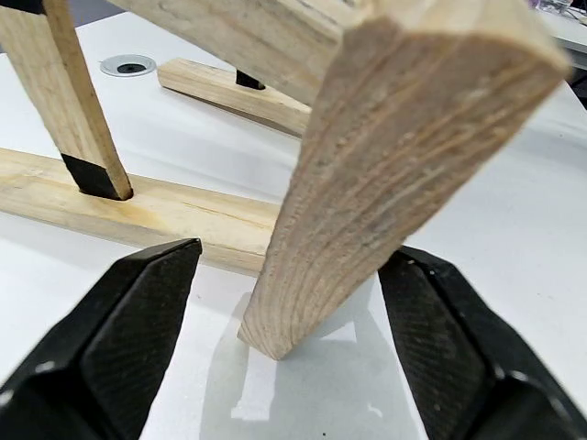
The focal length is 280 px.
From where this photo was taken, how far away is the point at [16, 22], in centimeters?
Roughly 9.0 cm.
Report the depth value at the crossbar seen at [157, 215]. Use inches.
Roughly 6.2 in.
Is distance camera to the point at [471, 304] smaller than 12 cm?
Yes.
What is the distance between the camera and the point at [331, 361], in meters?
Roughly 0.139 m.
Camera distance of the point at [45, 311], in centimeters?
Roughly 13.8 cm.
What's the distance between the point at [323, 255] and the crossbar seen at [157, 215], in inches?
Roughly 4.6 in.
